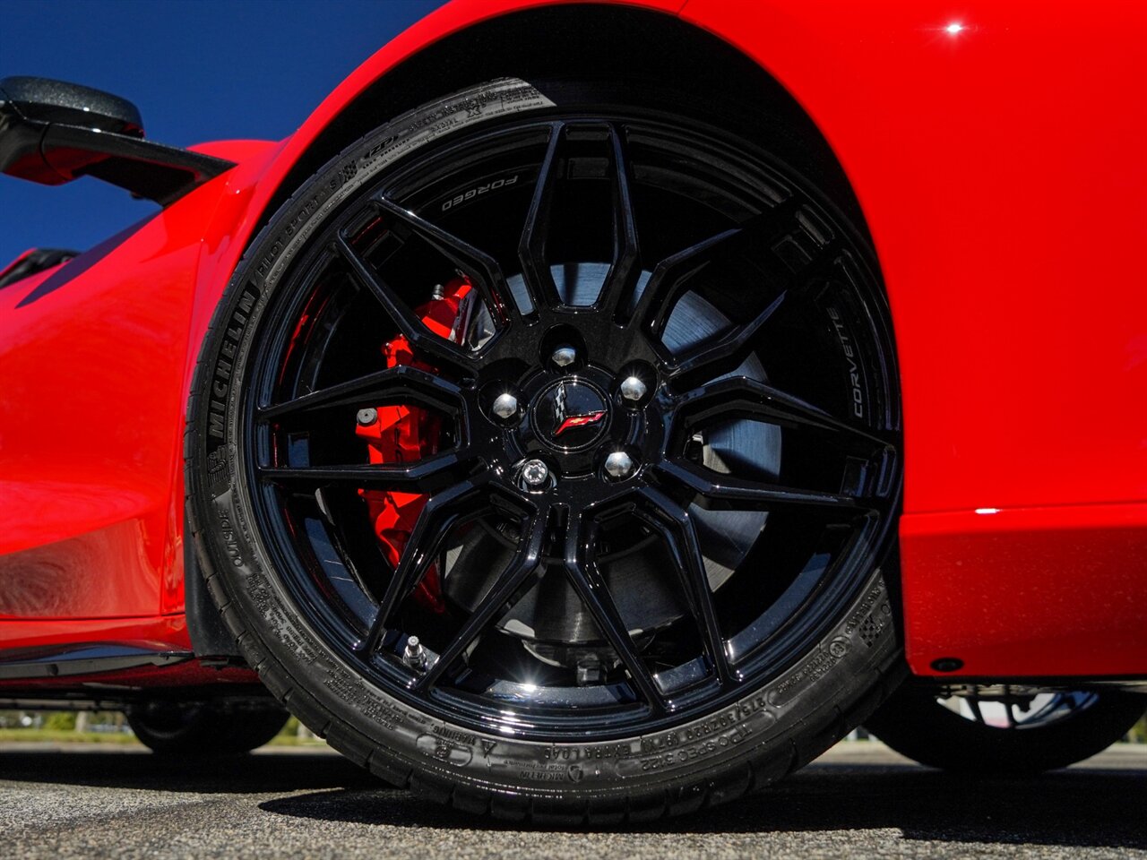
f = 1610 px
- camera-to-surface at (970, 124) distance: 4.1 ft
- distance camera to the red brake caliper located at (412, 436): 5.2 ft
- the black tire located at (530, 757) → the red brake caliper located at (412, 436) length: 1.3 ft
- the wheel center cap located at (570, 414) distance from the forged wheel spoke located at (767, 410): 0.6 ft
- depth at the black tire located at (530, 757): 4.3 ft
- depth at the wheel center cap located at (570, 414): 4.6 ft
